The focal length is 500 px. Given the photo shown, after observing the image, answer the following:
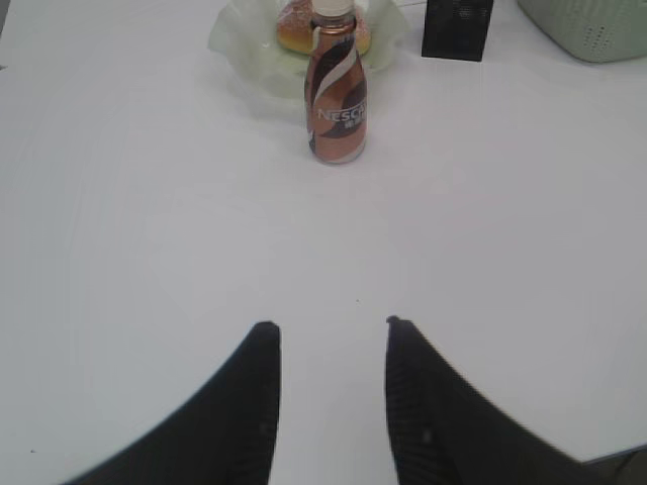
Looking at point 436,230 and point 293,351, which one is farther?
point 436,230

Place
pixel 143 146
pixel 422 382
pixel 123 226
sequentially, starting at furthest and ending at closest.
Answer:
1. pixel 143 146
2. pixel 123 226
3. pixel 422 382

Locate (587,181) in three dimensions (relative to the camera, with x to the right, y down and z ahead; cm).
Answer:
(24.5, -4.2, 46.6)

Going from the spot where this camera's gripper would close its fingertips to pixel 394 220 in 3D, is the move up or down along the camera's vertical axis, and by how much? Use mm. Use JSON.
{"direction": "up", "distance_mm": 37}

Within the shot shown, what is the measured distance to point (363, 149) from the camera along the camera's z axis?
19.90 inches

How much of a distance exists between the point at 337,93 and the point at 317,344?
21.1 cm

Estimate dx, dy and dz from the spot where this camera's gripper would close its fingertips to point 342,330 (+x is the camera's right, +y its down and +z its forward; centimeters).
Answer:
(1.2, 4.9, 26.2)

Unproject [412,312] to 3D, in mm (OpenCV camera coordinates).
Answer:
(70, 68, 390)

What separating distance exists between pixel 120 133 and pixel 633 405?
51.9cm

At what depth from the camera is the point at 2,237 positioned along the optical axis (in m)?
0.452

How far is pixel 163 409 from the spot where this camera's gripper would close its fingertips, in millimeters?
275

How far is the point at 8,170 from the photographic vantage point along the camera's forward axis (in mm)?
506

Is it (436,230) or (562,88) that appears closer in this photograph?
(436,230)

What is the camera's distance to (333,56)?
408 millimetres

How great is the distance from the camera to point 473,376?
0.358 m

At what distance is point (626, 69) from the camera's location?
22.41 inches

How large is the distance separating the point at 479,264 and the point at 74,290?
0.337 metres

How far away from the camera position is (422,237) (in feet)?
1.423

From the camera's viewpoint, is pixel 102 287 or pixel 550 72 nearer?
pixel 102 287

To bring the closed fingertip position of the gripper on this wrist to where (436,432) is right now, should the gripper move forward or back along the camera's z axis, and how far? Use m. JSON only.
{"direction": "back", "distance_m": 0.046}

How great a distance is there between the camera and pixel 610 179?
1.533 feet

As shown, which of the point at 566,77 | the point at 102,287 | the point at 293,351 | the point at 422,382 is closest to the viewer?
the point at 422,382

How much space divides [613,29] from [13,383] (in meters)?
0.649

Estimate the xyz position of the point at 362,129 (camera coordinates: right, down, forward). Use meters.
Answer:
(0.037, -0.092, 0.473)

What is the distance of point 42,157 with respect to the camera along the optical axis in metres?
0.516

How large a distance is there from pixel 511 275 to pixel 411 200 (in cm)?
10.9

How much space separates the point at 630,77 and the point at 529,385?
400 millimetres
